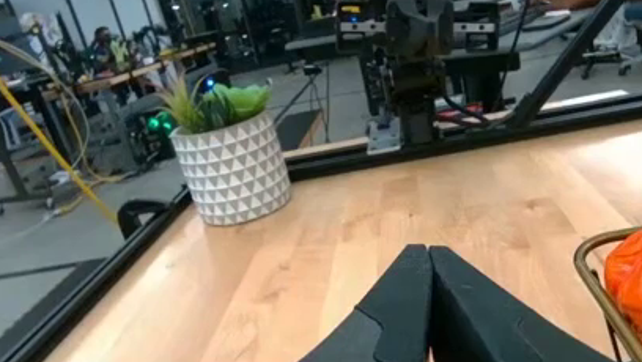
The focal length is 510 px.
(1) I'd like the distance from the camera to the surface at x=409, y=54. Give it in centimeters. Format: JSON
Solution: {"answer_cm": 54.8}
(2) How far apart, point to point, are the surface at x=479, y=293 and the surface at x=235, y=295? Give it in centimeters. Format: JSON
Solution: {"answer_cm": 44.9}
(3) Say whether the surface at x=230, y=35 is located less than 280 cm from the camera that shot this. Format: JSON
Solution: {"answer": false}
